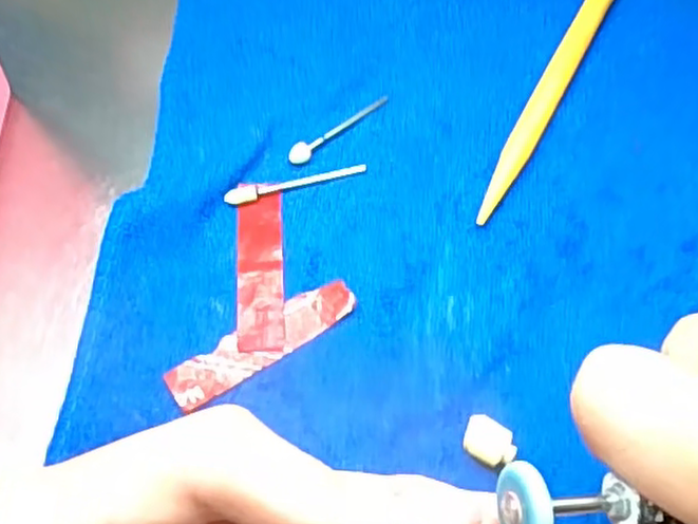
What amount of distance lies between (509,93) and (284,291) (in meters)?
0.108

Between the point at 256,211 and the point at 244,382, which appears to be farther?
the point at 256,211

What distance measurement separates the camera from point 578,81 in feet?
0.858

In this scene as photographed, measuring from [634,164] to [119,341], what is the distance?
17.3cm

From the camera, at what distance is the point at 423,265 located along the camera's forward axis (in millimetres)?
229

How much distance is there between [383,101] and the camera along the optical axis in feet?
0.850

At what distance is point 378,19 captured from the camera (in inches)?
11.05

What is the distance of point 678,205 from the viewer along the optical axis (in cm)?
23.8

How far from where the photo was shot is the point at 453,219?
23.7 cm

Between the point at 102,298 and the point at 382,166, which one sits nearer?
the point at 102,298

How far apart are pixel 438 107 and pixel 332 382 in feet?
0.349

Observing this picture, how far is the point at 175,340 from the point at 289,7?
0.469 feet

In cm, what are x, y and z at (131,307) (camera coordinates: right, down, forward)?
(-6.6, 1.4, 22.3)

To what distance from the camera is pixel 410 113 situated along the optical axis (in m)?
0.258

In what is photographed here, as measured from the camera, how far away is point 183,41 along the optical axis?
0.275m

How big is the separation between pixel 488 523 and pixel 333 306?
102 mm

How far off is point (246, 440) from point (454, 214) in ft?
0.427

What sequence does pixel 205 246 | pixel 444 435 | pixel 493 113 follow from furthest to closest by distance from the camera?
pixel 493 113
pixel 205 246
pixel 444 435

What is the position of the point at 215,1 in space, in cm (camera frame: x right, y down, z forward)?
(-5.2, -10.2, 28.7)

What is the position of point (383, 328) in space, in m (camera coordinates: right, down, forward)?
(0.010, 0.019, 0.219)

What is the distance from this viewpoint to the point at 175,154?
0.817 ft

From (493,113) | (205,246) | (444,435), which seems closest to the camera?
(444,435)

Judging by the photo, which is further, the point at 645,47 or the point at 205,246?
the point at 645,47
